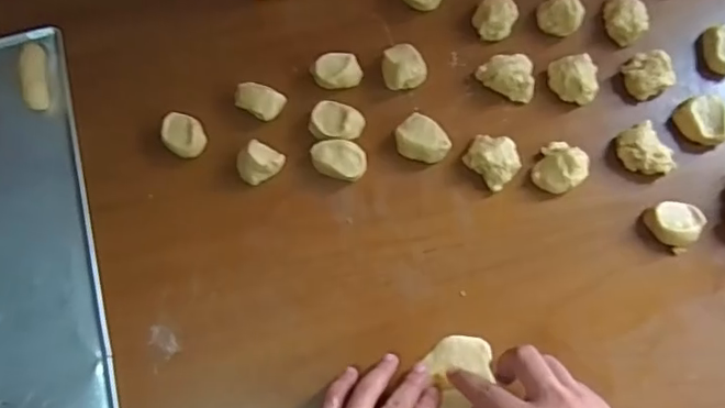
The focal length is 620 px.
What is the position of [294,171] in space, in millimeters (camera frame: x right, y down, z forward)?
(-63, -31, 578)

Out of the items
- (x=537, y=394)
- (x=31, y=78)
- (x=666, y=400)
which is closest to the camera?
(x=537, y=394)

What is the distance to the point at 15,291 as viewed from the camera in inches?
21.69

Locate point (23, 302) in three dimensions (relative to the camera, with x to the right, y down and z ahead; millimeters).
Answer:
(-302, 88, 548)

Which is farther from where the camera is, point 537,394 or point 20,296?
point 20,296

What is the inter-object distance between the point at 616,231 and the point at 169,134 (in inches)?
16.23

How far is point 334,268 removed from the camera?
0.562 meters

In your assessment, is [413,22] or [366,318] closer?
[366,318]

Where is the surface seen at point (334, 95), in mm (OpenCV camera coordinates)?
(-27, -105, 590)

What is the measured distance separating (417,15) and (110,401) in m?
0.453

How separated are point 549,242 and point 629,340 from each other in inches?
4.03

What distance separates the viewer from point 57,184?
57.0 cm

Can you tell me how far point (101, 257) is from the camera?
1.820ft

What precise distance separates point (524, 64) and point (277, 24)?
0.246 metres

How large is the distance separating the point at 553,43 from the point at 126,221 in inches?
17.37

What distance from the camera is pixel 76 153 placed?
22.86 inches

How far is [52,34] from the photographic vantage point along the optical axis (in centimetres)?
60.8

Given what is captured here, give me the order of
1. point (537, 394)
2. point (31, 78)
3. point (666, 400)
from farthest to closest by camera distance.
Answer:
point (31, 78) → point (666, 400) → point (537, 394)

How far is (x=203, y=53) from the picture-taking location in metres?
0.602

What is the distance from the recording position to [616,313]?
537 millimetres

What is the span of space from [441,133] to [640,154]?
17.7cm

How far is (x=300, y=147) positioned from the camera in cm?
58.1
